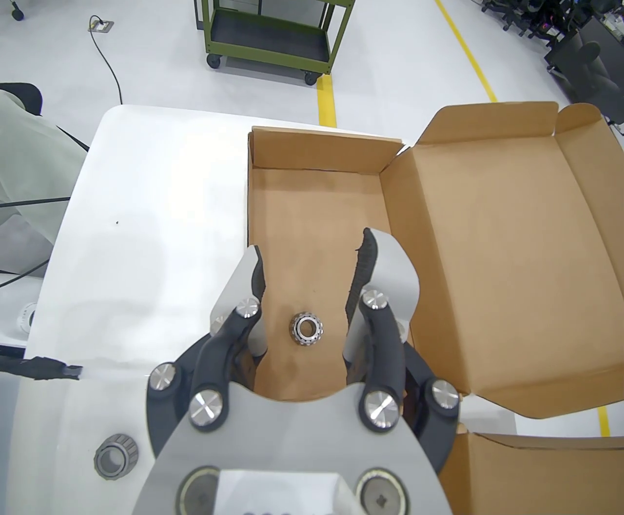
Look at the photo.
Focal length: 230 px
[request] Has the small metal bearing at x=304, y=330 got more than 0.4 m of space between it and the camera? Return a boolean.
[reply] False
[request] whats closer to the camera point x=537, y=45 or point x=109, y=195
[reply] Point x=109, y=195, I think.
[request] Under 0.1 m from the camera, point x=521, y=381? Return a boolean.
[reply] False
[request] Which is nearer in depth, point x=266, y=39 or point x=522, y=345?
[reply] Point x=522, y=345 is closest.
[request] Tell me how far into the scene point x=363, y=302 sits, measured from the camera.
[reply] Approximately 0.084 m.
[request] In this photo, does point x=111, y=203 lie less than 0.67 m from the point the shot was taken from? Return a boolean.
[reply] True
